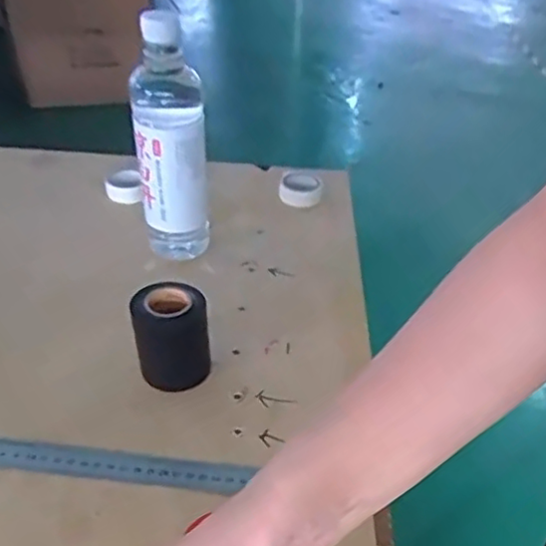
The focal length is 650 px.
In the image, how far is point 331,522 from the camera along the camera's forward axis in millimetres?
279

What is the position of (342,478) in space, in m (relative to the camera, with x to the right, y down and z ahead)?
(0.031, 0.093, 0.278)

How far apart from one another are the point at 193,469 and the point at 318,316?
0.711ft

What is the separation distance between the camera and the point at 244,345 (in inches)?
23.64

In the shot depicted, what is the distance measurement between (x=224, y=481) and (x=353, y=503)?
0.211m

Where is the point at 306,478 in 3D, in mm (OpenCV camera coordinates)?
(14, 89, 268)

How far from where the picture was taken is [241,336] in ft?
2.000

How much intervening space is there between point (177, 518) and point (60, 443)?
0.120m

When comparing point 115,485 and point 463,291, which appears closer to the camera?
point 463,291

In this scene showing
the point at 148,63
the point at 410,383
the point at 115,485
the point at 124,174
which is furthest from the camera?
the point at 124,174

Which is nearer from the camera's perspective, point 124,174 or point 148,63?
point 148,63

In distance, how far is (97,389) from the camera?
561 millimetres

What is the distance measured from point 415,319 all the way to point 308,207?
0.477m

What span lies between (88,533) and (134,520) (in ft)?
0.105

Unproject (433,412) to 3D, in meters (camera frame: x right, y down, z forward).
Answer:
(0.077, 0.067, 0.297)

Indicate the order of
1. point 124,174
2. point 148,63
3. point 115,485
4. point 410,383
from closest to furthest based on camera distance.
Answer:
point 410,383 → point 115,485 → point 148,63 → point 124,174

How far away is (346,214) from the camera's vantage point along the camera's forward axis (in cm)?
77.7

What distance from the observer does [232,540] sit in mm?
262

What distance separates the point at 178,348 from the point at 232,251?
0.213 meters

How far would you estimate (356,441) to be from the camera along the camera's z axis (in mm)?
285

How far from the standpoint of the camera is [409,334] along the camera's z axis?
0.325 m

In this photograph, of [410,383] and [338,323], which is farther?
[338,323]

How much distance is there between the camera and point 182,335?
1.735 feet
